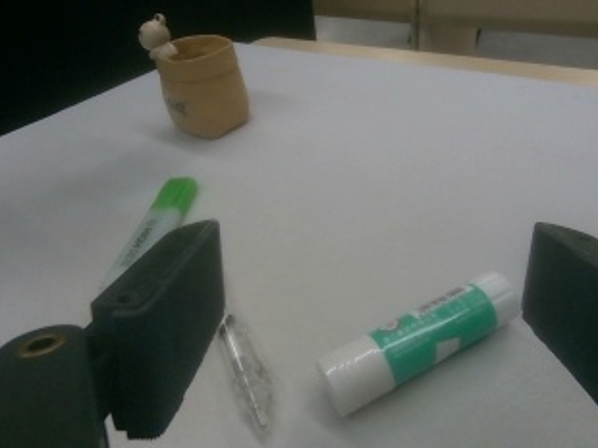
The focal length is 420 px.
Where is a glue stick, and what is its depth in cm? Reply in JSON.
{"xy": [423, 340], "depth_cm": 17.9}
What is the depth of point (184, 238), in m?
0.086
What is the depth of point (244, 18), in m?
1.166
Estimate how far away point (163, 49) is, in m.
0.377
